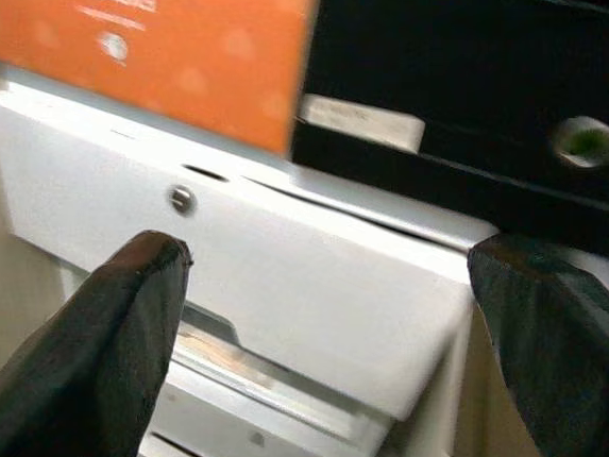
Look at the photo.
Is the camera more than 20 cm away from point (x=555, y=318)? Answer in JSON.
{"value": false}

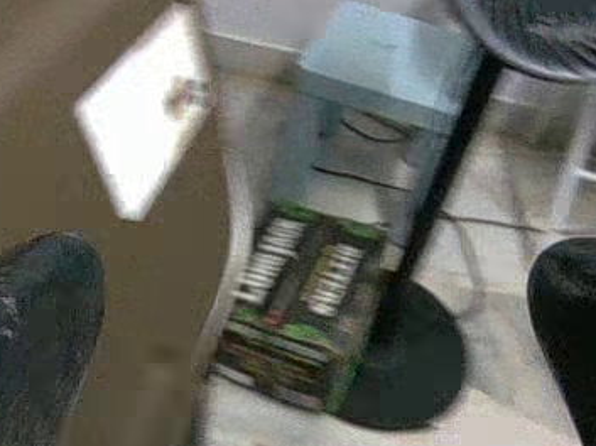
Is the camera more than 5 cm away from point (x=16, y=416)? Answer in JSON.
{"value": true}

